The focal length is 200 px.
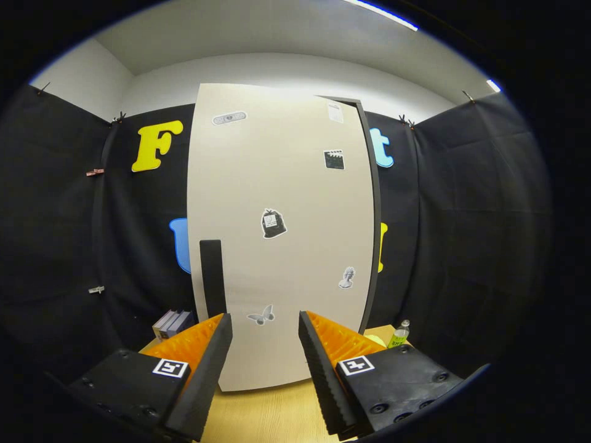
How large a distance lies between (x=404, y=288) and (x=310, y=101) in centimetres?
119.0

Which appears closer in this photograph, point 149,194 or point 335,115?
point 335,115

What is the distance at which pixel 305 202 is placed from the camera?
13.09 inches

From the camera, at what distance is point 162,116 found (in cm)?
69.0

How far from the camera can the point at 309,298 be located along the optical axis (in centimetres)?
33.3

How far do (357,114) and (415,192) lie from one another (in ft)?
2.777

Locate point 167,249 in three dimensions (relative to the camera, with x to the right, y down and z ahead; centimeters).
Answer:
(-52.8, 13.2, 71.3)

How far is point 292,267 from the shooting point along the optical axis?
32.2cm

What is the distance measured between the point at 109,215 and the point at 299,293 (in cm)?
93.8

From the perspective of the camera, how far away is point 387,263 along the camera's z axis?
1007 mm

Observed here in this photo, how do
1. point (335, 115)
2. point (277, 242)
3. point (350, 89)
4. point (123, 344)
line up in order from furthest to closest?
point (350, 89), point (123, 344), point (335, 115), point (277, 242)

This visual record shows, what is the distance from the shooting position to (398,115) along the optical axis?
40.47 inches

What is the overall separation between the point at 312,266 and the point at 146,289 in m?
0.806

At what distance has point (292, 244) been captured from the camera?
1.057 feet

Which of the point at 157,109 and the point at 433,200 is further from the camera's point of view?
the point at 433,200

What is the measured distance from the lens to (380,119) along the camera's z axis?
991 mm

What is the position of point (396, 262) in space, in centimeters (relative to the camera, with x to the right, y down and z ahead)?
(57.9, 25.2, 101.8)

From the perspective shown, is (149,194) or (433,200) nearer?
(149,194)

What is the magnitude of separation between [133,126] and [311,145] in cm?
96.9

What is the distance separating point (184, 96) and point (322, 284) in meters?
1.127

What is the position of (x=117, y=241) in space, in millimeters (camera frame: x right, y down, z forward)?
(-801, 97, 649)

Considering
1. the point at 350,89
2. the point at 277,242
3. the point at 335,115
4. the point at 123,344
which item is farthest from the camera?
the point at 350,89

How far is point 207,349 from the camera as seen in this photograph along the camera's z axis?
8.1 cm
